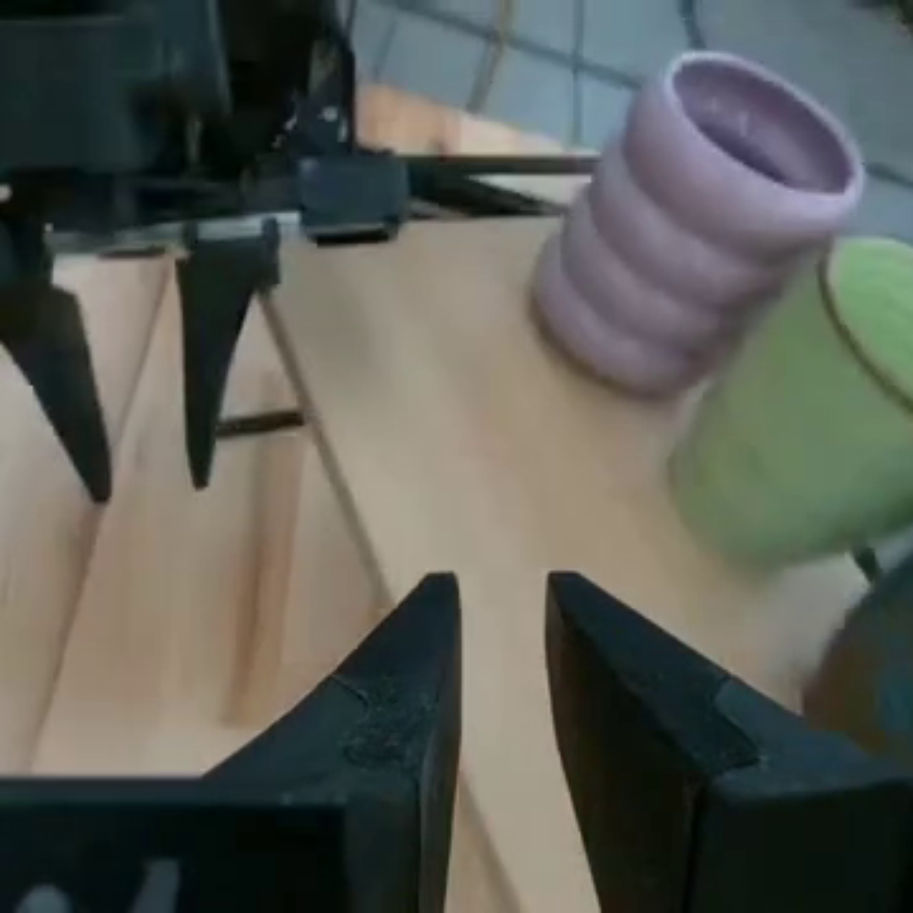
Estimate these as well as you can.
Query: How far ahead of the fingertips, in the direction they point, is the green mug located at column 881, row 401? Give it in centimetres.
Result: 11.7 cm more.
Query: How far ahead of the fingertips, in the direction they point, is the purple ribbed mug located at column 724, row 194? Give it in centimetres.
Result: 17.8 cm more.
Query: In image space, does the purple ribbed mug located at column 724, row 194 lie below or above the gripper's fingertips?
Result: The purple ribbed mug located at column 724, row 194 appears above the gripper's fingertips in the camera image.
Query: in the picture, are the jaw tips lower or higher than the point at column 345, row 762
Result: In the picture, the jaw tips appear higher than the point at column 345, row 762.
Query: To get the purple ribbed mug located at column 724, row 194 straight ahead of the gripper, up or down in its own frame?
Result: To aim directly at the purple ribbed mug located at column 724, row 194, the end effector must shift, in its own frame, up.
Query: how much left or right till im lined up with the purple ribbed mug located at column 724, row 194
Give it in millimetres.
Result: Roughly 82 mm to the right for the purple ribbed mug located at column 724, row 194.
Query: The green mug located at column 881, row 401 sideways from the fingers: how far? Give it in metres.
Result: 0.111 m to the right, approximately.
